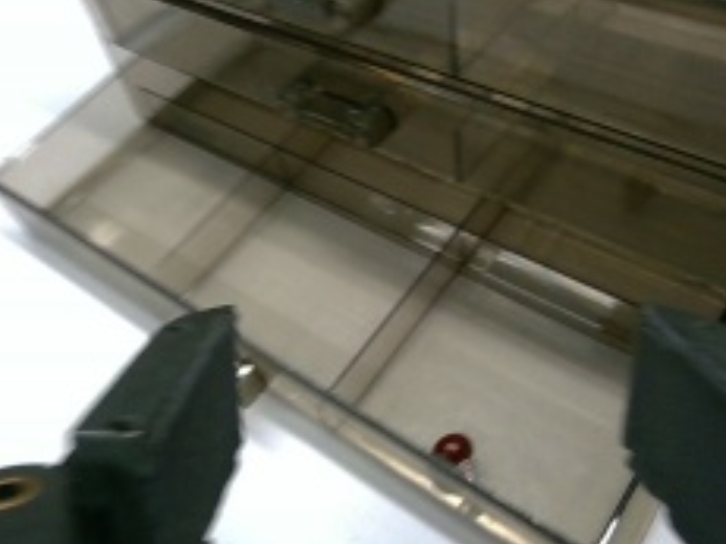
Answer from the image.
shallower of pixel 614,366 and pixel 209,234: pixel 614,366
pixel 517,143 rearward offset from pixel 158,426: 9.5cm
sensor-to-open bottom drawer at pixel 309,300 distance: 21.6cm
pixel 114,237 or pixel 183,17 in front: pixel 183,17
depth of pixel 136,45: 24.3cm
